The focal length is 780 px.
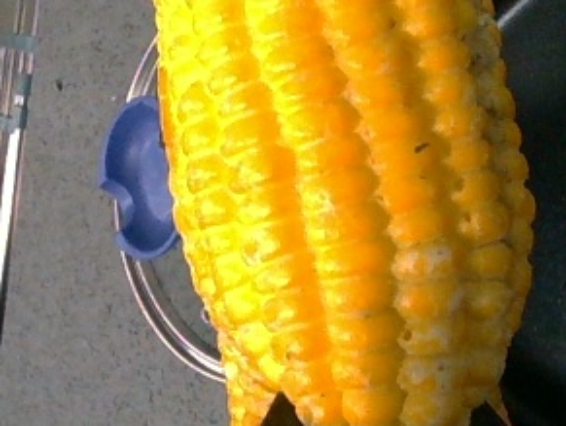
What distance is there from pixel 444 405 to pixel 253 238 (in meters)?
0.027

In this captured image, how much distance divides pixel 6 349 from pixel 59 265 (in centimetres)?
8.8

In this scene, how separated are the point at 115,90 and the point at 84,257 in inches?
3.57

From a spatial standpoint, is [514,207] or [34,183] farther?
[34,183]

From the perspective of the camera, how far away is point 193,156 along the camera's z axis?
0.092 metres

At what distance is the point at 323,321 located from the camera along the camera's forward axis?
8.2 cm

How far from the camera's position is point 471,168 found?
0.085 m

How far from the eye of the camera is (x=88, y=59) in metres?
0.407

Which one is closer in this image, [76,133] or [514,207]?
[514,207]

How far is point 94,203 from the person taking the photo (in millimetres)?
403

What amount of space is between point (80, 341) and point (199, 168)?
0.348 metres

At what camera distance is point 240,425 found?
97mm

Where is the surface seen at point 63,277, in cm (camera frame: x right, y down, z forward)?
(-12.2, 3.5, 42.9)

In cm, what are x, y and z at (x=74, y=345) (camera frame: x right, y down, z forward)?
(-11.3, 7.2, 42.1)

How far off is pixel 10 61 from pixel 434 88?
1.542 feet

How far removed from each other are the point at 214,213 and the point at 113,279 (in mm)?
313

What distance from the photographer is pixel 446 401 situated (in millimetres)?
82

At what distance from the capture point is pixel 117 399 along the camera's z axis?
390 mm

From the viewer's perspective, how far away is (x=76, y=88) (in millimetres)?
415

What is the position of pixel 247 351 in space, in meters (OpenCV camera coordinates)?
(-0.004, 0.016, 0.089)

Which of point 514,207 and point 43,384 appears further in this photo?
point 43,384

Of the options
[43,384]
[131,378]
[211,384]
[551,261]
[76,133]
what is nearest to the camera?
[551,261]

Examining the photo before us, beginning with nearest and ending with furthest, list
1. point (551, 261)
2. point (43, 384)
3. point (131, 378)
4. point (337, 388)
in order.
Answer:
1. point (337, 388)
2. point (551, 261)
3. point (131, 378)
4. point (43, 384)
